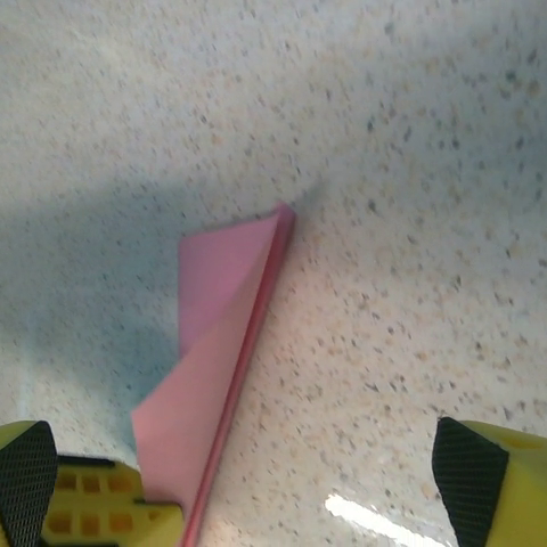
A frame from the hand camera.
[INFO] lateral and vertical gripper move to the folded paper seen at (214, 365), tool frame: left by 1.2 cm, then down by 4.1 cm
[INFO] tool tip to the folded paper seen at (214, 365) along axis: 8.1 cm
